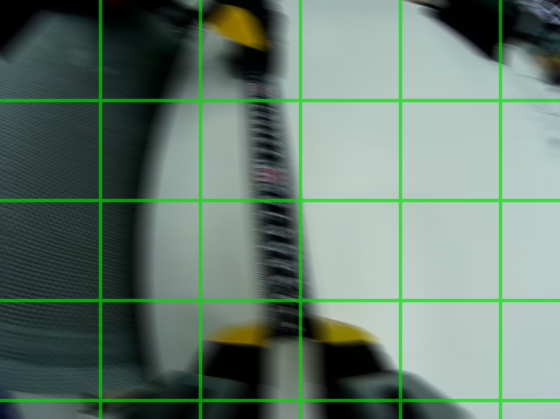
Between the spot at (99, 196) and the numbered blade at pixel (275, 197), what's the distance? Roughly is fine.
Around 14 cm
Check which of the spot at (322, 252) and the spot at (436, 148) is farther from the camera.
The spot at (436, 148)
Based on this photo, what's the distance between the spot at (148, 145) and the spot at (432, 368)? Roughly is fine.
Around 31 cm
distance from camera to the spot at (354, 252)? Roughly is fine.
Around 14 cm
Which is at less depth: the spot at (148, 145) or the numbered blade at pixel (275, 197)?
The numbered blade at pixel (275, 197)
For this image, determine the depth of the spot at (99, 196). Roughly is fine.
Around 14 cm
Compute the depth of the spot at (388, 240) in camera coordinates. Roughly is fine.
Around 14 cm
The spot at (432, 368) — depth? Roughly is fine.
Around 10 cm
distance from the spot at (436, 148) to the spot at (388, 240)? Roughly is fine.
Around 11 cm
